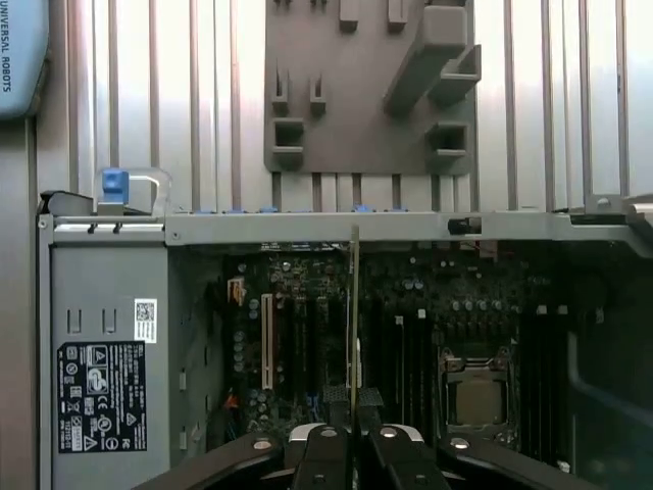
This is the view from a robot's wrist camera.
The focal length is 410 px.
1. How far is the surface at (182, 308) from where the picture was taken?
262 mm
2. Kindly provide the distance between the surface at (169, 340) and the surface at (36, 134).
298 mm
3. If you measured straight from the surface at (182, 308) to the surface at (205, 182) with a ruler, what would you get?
174 mm
